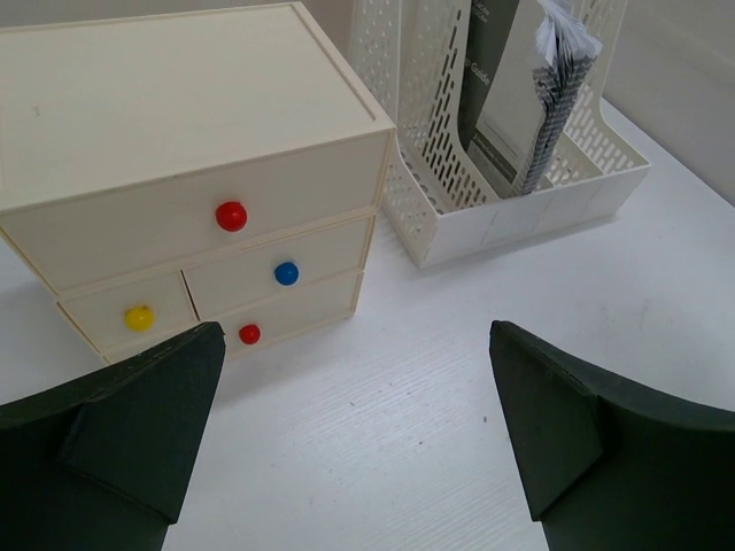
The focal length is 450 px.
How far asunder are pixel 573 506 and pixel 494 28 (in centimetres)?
47.2

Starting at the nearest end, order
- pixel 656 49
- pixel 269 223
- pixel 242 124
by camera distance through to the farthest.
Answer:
pixel 242 124, pixel 269 223, pixel 656 49

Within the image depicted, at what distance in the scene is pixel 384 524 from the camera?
14.64 inches

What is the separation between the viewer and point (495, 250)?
1.852 ft

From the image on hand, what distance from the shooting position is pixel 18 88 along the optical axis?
26.3cm

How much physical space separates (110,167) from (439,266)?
0.375 m

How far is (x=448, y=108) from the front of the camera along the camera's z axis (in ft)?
1.779

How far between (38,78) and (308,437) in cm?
33.0

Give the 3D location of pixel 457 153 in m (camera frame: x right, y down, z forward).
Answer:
(0.105, -0.156, 0.544)

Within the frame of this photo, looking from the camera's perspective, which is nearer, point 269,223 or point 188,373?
point 188,373

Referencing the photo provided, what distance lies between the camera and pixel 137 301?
1.012 ft

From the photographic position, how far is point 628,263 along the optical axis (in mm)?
586

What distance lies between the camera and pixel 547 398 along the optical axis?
0.102 m

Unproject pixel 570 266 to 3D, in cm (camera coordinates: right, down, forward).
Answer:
(25.3, -1.9, 56.7)

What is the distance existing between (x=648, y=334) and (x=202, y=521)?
507 millimetres

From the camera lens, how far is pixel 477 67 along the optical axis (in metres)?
0.487

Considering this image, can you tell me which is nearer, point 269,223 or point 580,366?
point 580,366
